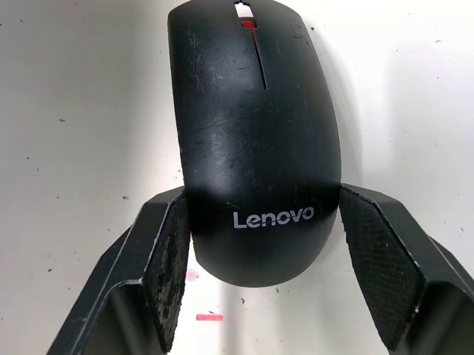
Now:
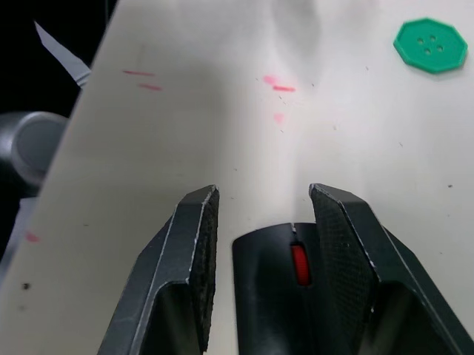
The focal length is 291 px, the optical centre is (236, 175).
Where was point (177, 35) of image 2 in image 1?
out of view
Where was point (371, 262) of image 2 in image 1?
on the gripper
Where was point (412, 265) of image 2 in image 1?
on the gripper
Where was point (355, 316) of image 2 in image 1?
on the gripper
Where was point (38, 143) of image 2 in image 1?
out of view
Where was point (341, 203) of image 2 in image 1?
on the gripper
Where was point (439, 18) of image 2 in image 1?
out of view
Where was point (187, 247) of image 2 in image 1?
on the gripper
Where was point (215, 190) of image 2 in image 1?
on the gripper
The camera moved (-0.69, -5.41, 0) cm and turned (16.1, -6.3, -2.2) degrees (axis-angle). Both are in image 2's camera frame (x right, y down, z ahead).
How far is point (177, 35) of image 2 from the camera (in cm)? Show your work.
In image 1: out of view, so can't triangulate
Estimated depth: about 21.4 cm
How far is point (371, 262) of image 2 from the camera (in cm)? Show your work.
In image 1: it moves with the camera, so can't triangulate
Estimated depth: about 6.1 cm
